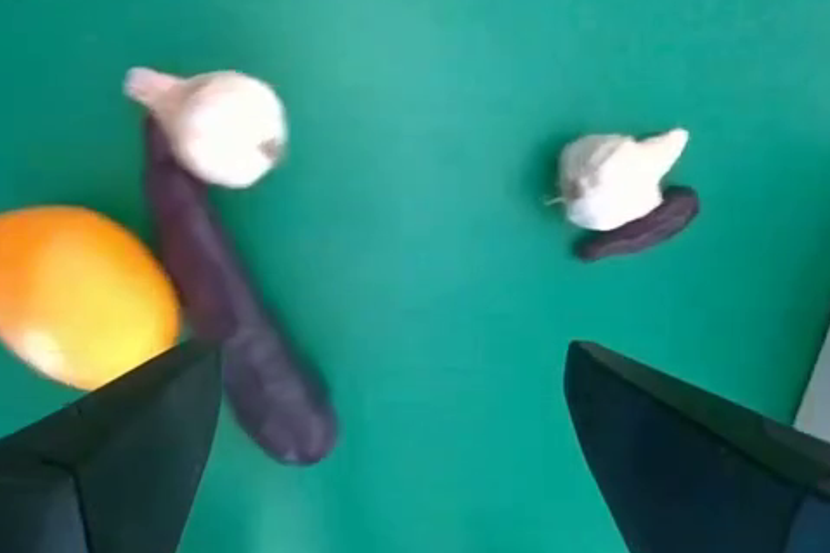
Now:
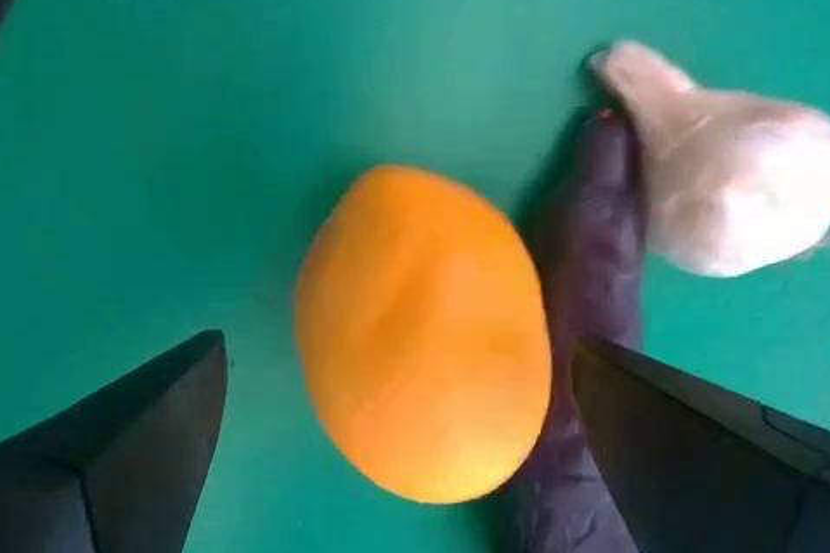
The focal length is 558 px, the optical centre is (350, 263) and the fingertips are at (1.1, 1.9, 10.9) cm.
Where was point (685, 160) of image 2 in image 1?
[175, 132]
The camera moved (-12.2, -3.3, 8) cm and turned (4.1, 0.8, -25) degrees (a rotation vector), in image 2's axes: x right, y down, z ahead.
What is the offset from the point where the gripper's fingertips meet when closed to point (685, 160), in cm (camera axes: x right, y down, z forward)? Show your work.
Match in image 1: (175, 132)
Lens distortion: small
Corrected for the turn = (175, 132) rotated by (-4.1, -0.8, 25) degrees = (232, 110)
Disparity in x = 232 - 685 = -453 px
Pixels from centre = 232 - 350 = -118 px
Depth = (focal length · move right - pixels from centre · move ahead) / disparity = (558 · (-12.2) - (-118) · 8) / (-453) = (-6807.6 - (-944)) / (-453) = -5863.6 / (-453) = 12.9 cm
Right of the camera = (x - centre x) · depth / focal length = (685 - 350) · 12.9 / 558 = 7.7 cm
Down from the camera = (y - centre y) · depth / focal length = (160 - 263) · 12.9 / 558 = -2.4 cm
From the fingertips = (right, down, depth) - fingertips = (7.7, -2.4, 12.9) - (1.1, 1.9, 10.9) = (6.6, -4.3, 2.0) cm
Between the fingers? no
